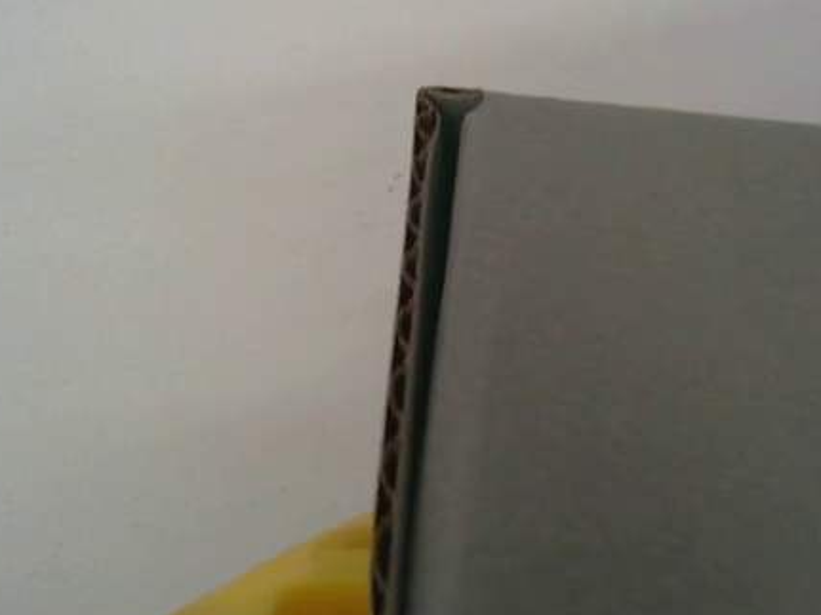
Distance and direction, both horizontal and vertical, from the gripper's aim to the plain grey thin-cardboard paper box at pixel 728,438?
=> right: 2.1 centimetres, then up: 3.2 centimetres
